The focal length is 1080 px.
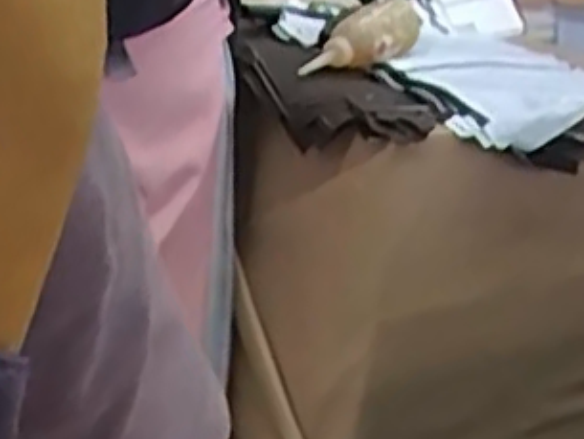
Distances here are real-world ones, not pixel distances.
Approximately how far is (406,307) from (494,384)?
0.215m

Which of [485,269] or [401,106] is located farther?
[485,269]

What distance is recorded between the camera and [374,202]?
1037 millimetres

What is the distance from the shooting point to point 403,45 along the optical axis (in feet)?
3.647

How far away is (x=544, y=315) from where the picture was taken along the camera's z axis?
4.096 ft

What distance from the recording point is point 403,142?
3.167 feet

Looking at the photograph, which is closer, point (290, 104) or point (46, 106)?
point (46, 106)

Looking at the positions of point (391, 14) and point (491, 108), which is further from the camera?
point (391, 14)

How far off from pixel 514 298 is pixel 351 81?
356 mm

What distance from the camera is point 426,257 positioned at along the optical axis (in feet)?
3.395

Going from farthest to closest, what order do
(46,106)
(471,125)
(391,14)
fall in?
(391,14) → (471,125) → (46,106)

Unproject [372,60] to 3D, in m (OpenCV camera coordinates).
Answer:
(0.082, -0.162, 1.100)

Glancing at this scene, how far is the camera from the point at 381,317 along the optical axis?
1056 millimetres

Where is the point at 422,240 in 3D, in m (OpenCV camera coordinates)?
(0.124, 0.020, 1.033)

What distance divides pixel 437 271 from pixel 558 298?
26.6 centimetres

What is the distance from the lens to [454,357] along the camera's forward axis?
4.001 feet

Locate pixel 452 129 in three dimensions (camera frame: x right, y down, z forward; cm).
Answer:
(14.9, -8.3, 99.8)

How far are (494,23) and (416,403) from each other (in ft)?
1.670

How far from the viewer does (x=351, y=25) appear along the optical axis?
1.122 meters

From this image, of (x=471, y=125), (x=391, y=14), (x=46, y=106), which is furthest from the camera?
(x=391, y=14)

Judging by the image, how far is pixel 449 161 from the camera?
1007 millimetres

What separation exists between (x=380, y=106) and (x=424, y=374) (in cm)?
36.1

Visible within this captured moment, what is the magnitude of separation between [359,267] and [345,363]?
9.9cm
